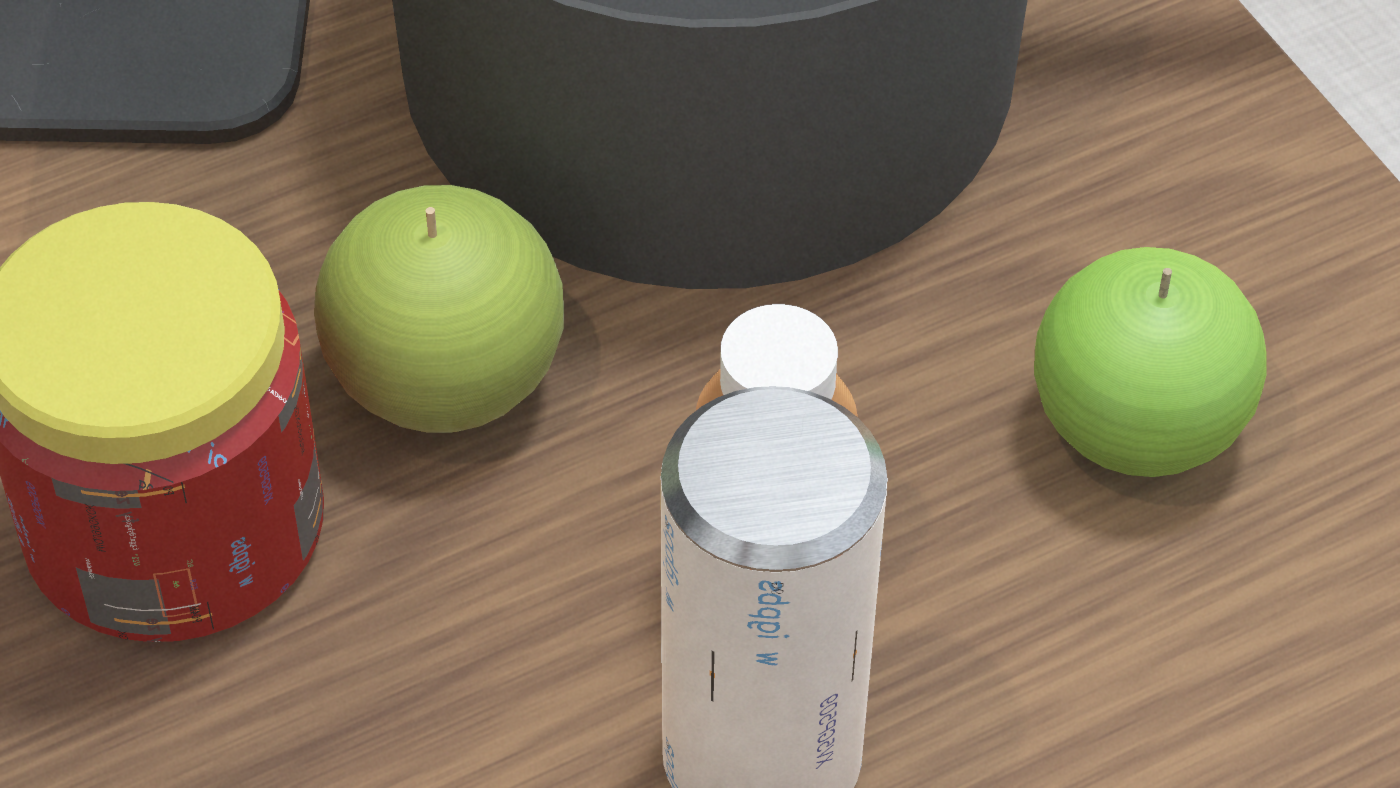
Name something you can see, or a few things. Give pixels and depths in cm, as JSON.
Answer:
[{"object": "can", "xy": [768, 591], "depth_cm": 72.5}]

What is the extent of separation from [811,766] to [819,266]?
195 millimetres

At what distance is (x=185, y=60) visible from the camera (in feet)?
3.21

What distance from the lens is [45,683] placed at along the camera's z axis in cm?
85.1

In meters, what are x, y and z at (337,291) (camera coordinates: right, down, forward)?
(-0.100, -0.028, 0.866)

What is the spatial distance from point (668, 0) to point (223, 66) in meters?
0.14

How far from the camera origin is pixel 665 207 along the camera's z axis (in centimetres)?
90.6

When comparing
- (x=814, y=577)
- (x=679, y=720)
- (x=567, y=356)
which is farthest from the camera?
(x=567, y=356)

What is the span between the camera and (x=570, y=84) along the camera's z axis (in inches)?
34.38

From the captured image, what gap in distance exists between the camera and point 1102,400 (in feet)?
2.81

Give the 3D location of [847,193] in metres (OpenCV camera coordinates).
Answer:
(0.043, -0.058, 0.913)

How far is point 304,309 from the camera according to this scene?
0.93m

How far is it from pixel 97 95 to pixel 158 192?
38 millimetres

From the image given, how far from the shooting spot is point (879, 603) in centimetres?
86.8

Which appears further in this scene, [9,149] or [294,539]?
[9,149]

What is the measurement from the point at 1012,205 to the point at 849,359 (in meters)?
0.08

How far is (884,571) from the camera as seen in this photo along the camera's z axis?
0.88 m

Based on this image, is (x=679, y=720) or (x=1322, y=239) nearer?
(x=679, y=720)
